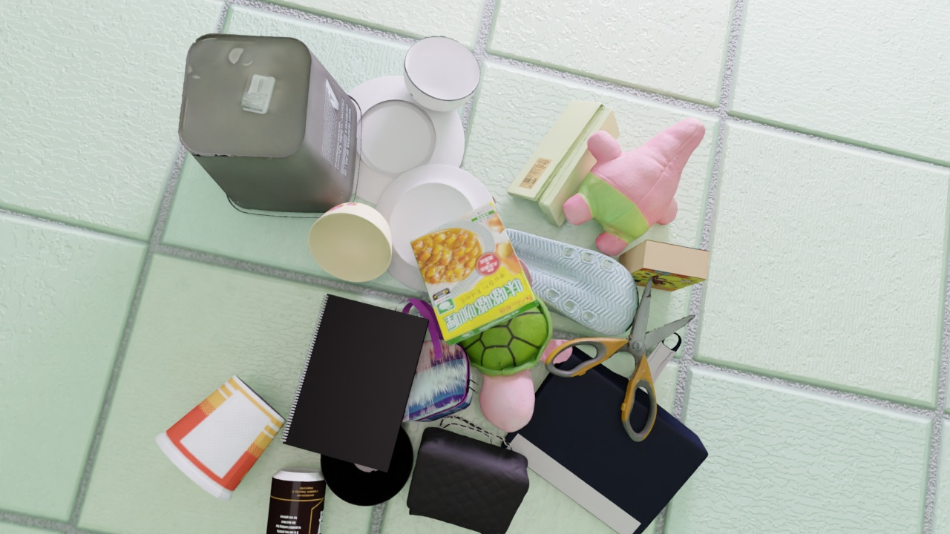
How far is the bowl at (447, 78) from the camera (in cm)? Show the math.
Opposite edges: (403, 73), (480, 73)
Real size ≈ 11.5 cm
Size in pixels = 480 - 403 = 77 px
Focal length ≈ 680 px
Distance = focal length × real size / size in pixels = 680 × 11.5 / 77 = 101.6 cm
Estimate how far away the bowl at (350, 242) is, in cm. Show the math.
Opposite edges: (308, 241), (391, 241)
Real size ≈ 11.9 cm
Size in pixels = 391 - 308 = 83 px
Distance = focal length × real size / size in pixels = 680 × 11.9 / 83 = 97.5 cm
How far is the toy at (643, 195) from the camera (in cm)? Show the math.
Opposite edges: (566, 219), (702, 123)
Real size ≈ 24.4 cm
Size in pixels = √((702 - 566)² + (219 - 123)²) = 166 px
Distance = focal length × real size / size in pixels = 680 × 24.4 / 166 = 100.0 cm
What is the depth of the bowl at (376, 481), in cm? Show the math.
Opposite edges: (325, 480), (413, 450)
Real size ≈ 12.8 cm
Size in pixels = √((413 - 325)² + (480 - 450)²) = 93 px
Distance = focal length × real size / size in pixels = 680 × 12.8 / 93 = 93.6 cm
